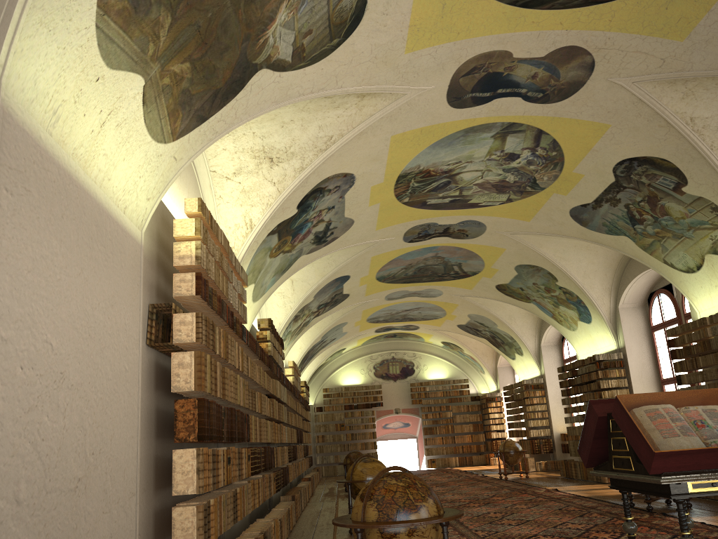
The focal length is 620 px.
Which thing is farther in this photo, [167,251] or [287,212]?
[287,212]

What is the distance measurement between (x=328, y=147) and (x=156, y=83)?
510 centimetres

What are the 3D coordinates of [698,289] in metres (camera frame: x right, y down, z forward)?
(8.12, 0.18, 14.86)

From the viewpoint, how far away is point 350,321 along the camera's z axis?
1107 inches

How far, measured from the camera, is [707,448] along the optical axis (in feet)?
18.2

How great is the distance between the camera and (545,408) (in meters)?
26.6

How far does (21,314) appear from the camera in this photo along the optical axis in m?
4.24

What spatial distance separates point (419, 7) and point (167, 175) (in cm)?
401

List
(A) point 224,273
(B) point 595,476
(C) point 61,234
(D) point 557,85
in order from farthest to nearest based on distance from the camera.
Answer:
1. (B) point 595,476
2. (D) point 557,85
3. (A) point 224,273
4. (C) point 61,234

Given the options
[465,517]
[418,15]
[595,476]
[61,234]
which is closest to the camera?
[61,234]

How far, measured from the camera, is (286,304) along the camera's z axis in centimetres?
1909

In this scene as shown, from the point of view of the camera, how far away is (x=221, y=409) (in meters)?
8.31

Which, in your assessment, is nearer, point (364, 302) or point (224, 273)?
point (224, 273)

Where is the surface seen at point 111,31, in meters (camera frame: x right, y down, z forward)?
(-2.05, -2.08, 5.16)

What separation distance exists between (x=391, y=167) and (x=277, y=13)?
6336 millimetres

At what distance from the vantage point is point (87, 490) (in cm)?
516

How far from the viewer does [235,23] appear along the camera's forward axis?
21.6ft

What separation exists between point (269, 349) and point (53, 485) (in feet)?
34.8

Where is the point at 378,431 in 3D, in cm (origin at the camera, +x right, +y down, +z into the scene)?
(121, 907, 3762)

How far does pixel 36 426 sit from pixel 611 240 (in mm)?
14891

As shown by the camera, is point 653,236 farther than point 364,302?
No

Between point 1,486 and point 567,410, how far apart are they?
20.8m

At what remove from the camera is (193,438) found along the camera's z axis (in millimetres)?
7022
